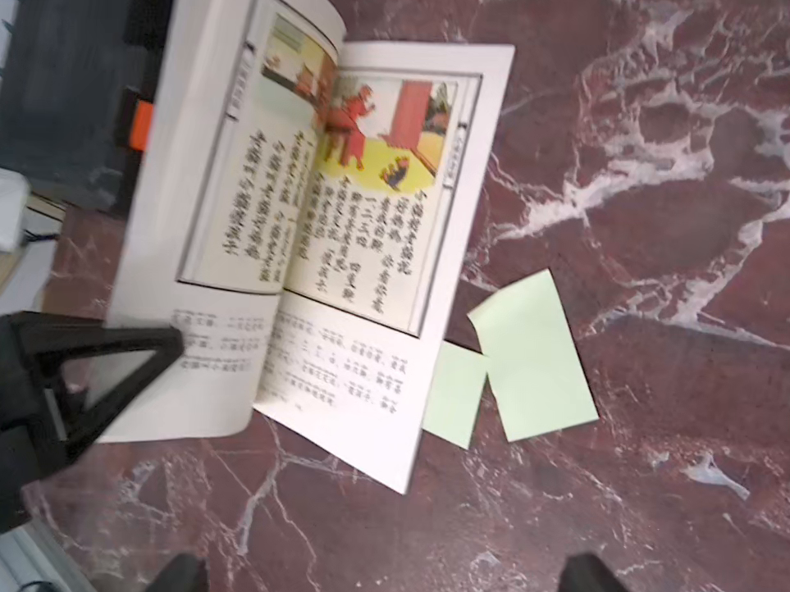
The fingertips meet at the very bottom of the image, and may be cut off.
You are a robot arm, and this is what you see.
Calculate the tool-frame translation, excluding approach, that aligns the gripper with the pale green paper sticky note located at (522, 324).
3.0 inches to the right, 3.0 inches down
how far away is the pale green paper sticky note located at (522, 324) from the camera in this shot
12.1 inches
